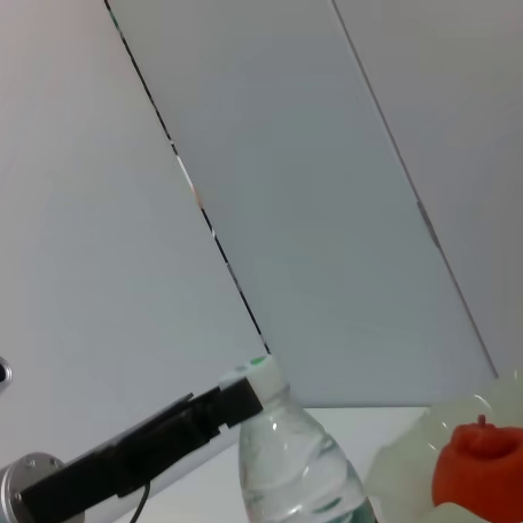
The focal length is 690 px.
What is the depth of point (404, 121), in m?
0.617
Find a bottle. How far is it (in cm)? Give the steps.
Pixel: (306, 501)
Edge pixels: (241, 485), (339, 447)
Apparent span = sqrt((339 - 241)^2 + (485 - 447)^2) = 105 px
Real span: about 5.4 cm
Depth = focal length * real span / apparent span = 690 * 5.4 / 105 = 35.5 cm
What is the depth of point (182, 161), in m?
0.978
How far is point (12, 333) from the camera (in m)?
0.843
